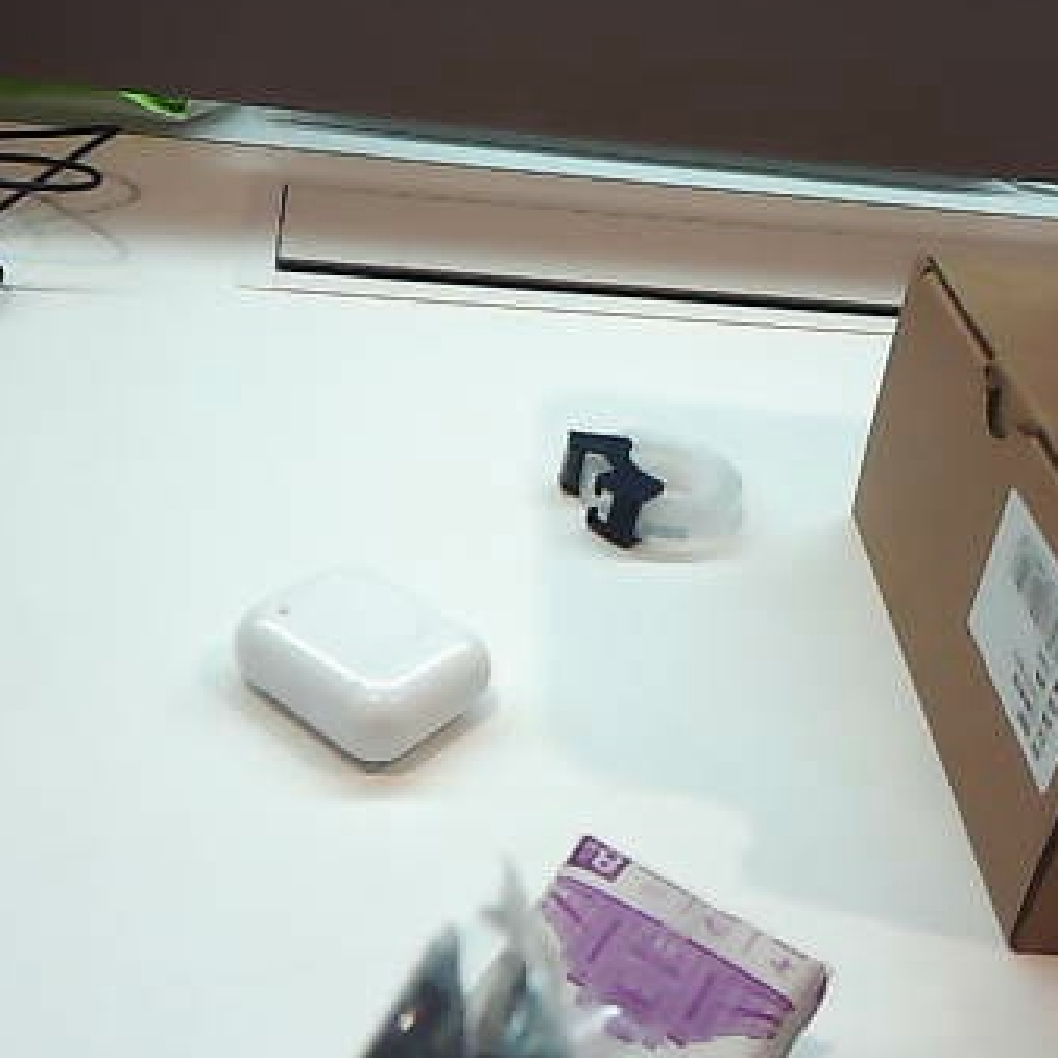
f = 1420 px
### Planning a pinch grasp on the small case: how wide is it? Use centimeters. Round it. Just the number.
5

